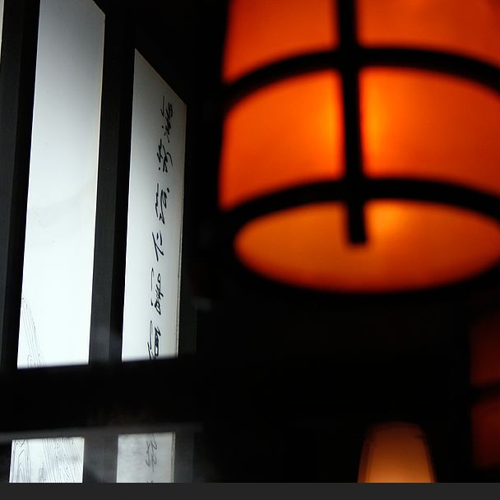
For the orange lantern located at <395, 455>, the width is 0.23 m.
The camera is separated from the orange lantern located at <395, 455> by 4.80 m.
